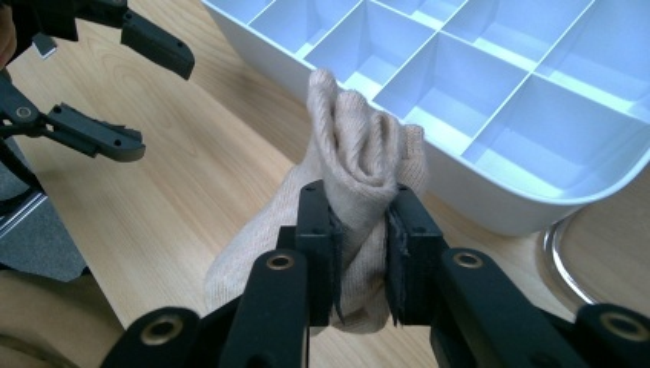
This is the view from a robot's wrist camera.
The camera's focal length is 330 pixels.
distance from camera to the sock at (x=361, y=184)?
[1] 13.9 centimetres
[2] 7.6 centimetres
[2] 7.6 centimetres
Which is further off, the surface at (x=457, y=103) or the surface at (x=204, y=151)?
[1] the surface at (x=457, y=103)
[2] the surface at (x=204, y=151)
[2] the surface at (x=204, y=151)
What's the straight distance from the surface at (x=204, y=151) over to the sock at (x=361, y=184)?
[1] 24.3 centimetres
[2] 14.1 centimetres
[1] 24.3 centimetres
Find the real distance, not the image one, between the surface at (x=20, y=285) and the surface at (x=207, y=209).
[1] 28.2 centimetres
[2] 16.6 centimetres
[2] 16.6 centimetres
Distance of the surface at (x=207, y=209) from the lens?
[1] 26.6 centimetres
[2] 49.4 centimetres
[3] 14.4 centimetres
[4] 7.7 centimetres
[1] 26.6 centimetres
